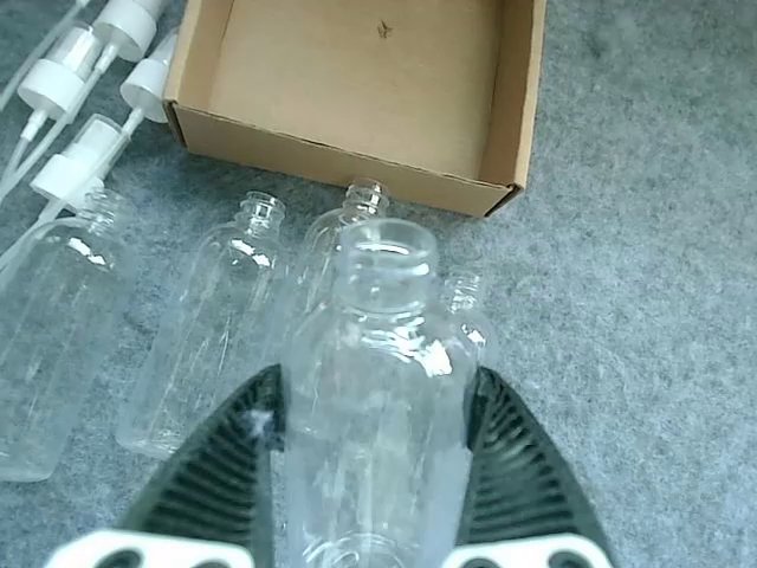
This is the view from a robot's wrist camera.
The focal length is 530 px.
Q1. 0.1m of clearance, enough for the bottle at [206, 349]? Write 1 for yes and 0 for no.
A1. 1

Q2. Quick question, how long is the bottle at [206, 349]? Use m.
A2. My estimate is 0.123m.

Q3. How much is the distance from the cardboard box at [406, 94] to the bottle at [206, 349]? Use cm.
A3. About 16.1cm.

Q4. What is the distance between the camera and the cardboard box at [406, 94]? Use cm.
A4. About 27.7cm.

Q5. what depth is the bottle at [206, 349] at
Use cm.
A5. I'd say 23.4cm.

